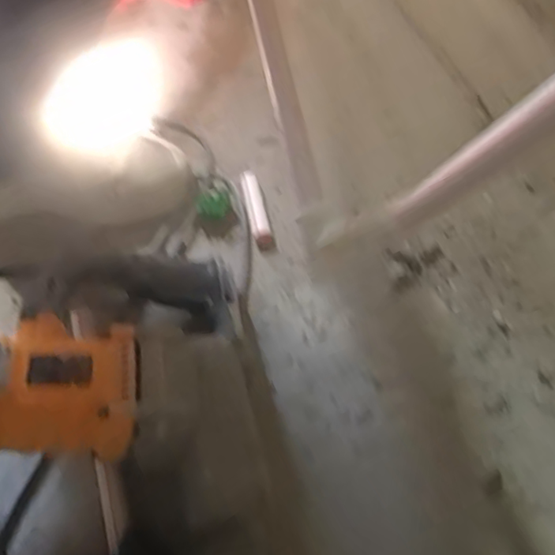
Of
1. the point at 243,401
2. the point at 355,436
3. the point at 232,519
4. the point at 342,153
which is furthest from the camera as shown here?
the point at 342,153

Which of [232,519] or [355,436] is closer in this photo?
[232,519]

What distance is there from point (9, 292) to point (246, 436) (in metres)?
0.309

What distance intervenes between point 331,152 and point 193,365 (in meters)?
0.324

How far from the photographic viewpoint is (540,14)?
0.469 metres

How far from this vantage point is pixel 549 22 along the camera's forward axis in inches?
18.19

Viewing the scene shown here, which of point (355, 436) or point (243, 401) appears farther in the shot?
point (355, 436)

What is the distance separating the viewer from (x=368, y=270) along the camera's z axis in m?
0.594

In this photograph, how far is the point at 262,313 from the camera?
1.912 feet

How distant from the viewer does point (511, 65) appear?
538 millimetres

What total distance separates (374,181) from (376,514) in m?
0.339

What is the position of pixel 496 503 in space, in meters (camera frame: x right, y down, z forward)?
(0.173, 0.177, 0.491)

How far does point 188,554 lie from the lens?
1.357 feet

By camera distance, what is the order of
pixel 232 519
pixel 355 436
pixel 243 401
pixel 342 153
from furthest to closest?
pixel 342 153, pixel 355 436, pixel 243 401, pixel 232 519

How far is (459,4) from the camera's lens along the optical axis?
585 millimetres

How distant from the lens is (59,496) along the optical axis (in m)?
0.519

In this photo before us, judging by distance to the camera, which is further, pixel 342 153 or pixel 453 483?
pixel 342 153

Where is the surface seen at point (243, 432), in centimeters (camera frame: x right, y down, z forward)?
(-2.7, 11.6, 45.7)

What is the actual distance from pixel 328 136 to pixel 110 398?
405 millimetres

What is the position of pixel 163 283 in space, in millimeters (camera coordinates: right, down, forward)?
(-107, 4, 543)

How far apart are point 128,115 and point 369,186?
0.573m

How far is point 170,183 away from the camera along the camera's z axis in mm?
609

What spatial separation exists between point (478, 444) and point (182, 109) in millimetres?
515
